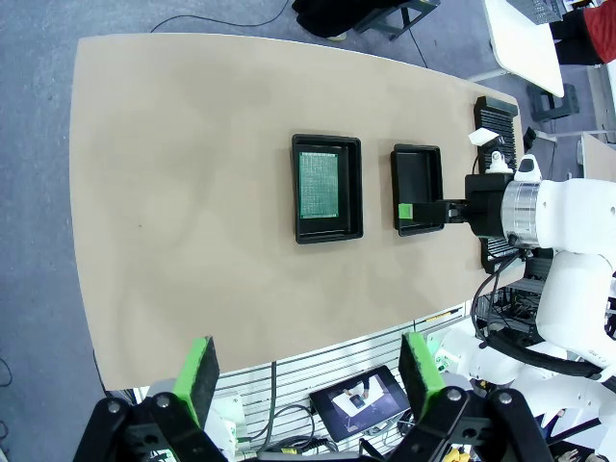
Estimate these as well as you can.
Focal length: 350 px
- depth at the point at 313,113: 613 millimetres
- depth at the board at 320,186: 630 millimetres
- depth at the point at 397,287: 739 millimetres
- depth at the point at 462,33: 2070 millimetres
